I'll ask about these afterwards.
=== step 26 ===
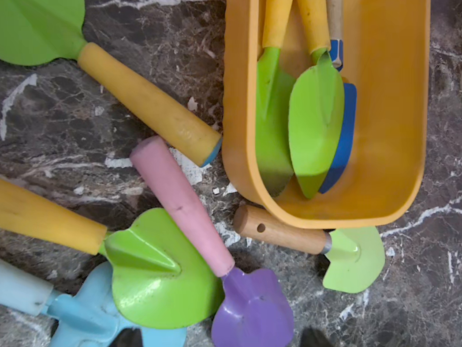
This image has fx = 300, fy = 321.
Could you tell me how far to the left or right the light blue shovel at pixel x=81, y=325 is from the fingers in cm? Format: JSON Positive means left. {"left_cm": 8.6}
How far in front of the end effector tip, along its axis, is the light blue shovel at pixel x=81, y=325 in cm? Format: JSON {"estimate_cm": 6.3}
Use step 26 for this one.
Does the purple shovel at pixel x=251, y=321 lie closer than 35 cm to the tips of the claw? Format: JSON {"estimate": true}
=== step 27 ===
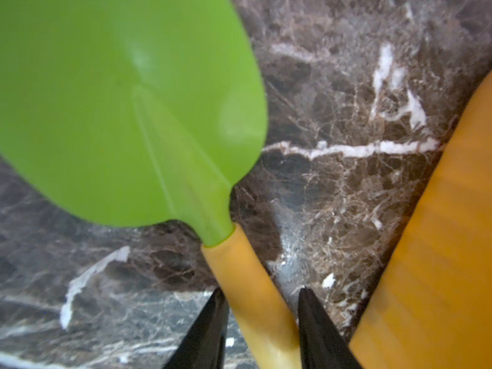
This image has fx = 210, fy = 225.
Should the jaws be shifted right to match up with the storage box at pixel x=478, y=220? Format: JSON {"estimate": true}
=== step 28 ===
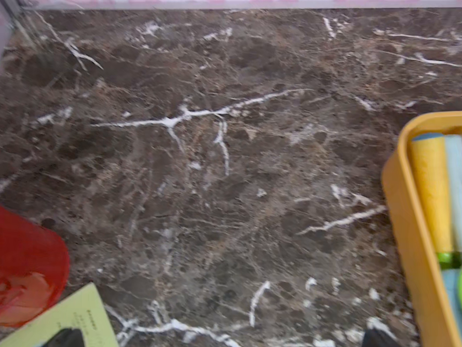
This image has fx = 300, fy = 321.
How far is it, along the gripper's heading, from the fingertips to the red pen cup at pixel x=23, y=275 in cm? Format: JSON {"estimate_cm": 11.8}
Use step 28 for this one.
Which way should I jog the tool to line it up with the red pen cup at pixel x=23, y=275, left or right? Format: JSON {"estimate": "left"}
